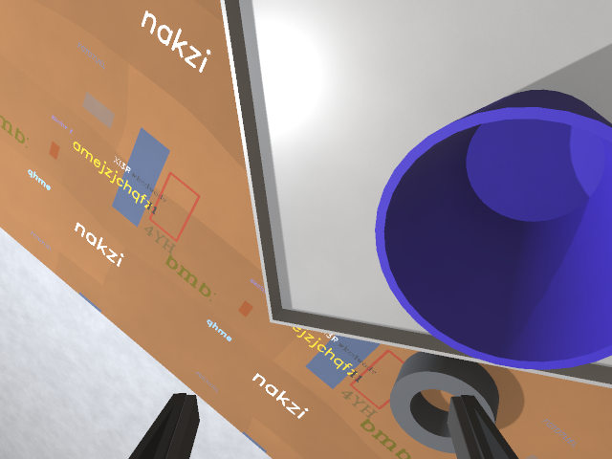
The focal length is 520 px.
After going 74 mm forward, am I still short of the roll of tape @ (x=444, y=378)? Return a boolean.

true

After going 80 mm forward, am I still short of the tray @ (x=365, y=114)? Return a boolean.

true

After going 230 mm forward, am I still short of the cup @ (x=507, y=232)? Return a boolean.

false

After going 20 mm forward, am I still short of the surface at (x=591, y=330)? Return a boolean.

true

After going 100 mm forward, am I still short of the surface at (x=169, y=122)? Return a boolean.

true

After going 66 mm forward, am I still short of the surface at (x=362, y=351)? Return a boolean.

true

